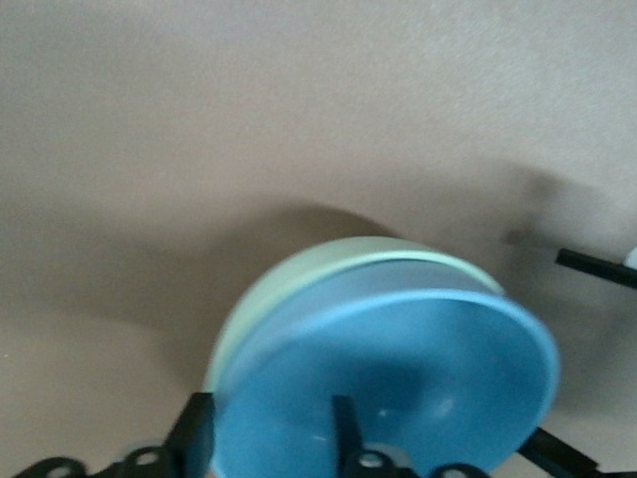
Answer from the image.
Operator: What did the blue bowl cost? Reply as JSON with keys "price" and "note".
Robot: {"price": null, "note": "The photo can't show what the bowl cost."}
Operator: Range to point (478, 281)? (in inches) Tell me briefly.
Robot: 6.5 in or so.
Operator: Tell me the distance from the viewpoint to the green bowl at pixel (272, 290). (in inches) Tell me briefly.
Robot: Maybe 6.6 in.
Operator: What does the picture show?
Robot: A blue bowl sits inside a pale green one on a plain light surface, with black gripper parts at the edges of the view.
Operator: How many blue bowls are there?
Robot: There is one blue bowl.
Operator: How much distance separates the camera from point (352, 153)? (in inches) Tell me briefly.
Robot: Depth: 8.3 in.
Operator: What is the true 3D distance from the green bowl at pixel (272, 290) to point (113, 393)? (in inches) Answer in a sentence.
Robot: My estimate is 5.3 in.
